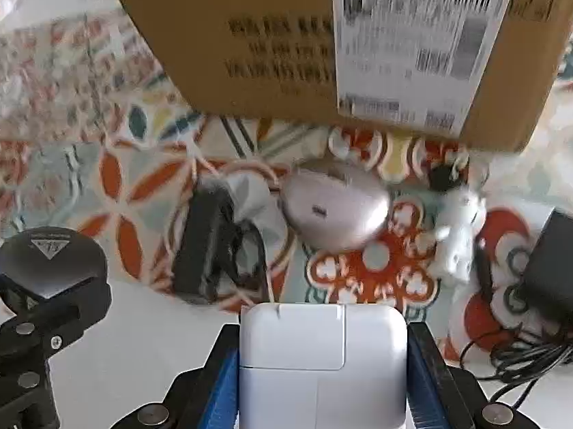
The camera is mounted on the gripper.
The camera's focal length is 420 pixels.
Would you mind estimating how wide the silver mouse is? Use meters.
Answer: 0.059 metres
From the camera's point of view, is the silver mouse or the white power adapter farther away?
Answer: the silver mouse
